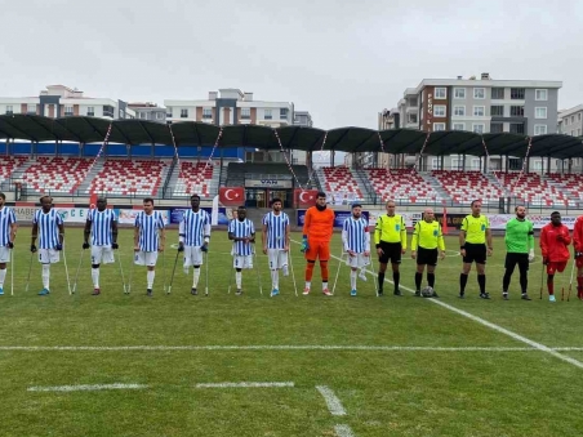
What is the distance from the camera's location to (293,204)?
49571 mm

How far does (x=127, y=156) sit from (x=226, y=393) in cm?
5253

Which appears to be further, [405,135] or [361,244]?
[405,135]

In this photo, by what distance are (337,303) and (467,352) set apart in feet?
13.9

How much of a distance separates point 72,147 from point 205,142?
1756 centimetres

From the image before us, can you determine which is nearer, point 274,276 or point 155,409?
point 155,409

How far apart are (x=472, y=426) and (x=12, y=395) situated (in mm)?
4290

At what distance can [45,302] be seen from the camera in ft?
36.4

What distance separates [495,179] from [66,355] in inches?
2016

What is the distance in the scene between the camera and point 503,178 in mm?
53177

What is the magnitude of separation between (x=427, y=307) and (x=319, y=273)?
238 inches

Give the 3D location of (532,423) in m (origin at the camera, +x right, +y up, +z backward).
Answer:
(2.11, -1.80, -5.04)

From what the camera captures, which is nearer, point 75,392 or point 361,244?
point 75,392

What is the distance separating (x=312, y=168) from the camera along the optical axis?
53320mm

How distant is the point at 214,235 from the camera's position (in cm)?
3496

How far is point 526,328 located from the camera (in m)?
9.40

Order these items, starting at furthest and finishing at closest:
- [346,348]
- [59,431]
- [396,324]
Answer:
[396,324] → [346,348] → [59,431]

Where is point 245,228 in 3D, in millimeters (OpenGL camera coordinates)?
(-1013, -229, -12800)

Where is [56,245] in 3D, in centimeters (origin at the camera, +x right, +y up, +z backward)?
(-496, -57, -1220)

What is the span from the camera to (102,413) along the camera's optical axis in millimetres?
5111

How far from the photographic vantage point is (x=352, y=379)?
6276 mm

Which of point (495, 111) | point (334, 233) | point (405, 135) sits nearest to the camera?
point (334, 233)

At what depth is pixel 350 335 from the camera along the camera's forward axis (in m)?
8.56
